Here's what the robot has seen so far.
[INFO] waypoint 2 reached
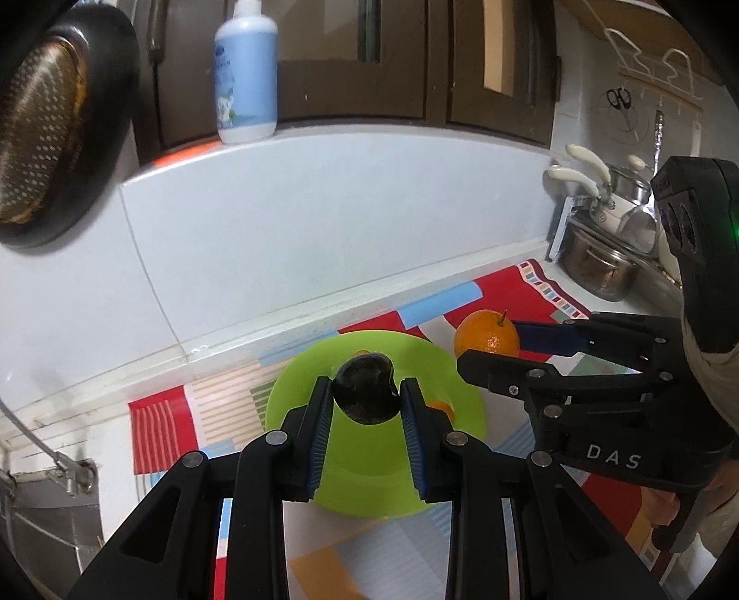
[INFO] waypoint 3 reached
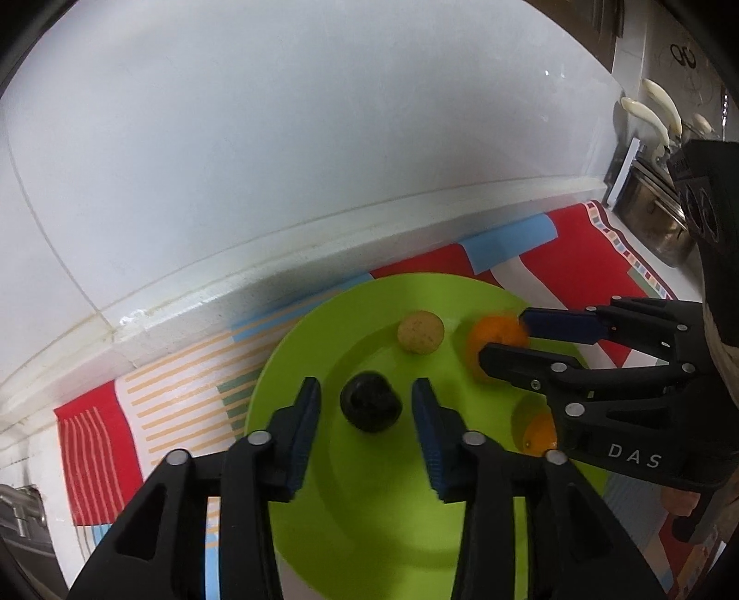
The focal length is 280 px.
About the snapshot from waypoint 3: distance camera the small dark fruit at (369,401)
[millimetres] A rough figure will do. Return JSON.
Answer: {"result_mm": 134}
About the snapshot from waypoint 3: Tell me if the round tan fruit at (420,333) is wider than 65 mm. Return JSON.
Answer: {"result": false}
